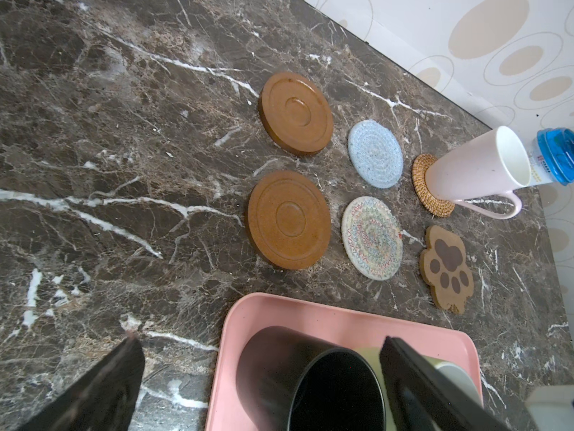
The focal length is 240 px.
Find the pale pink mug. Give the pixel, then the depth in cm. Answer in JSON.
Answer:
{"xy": [473, 168], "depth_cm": 35.8}

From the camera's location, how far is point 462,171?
371 mm

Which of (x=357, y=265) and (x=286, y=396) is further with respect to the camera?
(x=357, y=265)

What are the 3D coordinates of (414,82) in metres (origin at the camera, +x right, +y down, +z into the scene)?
(0.246, -0.245, 0.501)

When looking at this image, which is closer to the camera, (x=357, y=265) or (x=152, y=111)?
(x=152, y=111)

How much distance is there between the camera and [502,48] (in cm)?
49.8

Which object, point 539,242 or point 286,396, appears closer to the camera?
point 286,396

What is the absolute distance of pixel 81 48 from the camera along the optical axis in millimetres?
217

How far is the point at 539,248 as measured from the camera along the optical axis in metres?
0.583

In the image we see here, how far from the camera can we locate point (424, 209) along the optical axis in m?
0.422

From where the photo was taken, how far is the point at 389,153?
399mm

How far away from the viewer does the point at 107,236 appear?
19.5cm

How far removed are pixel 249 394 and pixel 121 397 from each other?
0.457 ft

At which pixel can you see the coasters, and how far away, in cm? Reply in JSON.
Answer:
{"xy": [288, 219], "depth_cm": 28.1}

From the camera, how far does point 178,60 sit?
264mm

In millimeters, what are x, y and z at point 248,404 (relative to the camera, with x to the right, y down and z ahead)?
(-32, 143, 192)

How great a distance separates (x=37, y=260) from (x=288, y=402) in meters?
0.210

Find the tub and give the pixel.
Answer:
[559, 156]

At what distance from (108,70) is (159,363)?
0.871 feet

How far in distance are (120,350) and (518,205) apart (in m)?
0.467
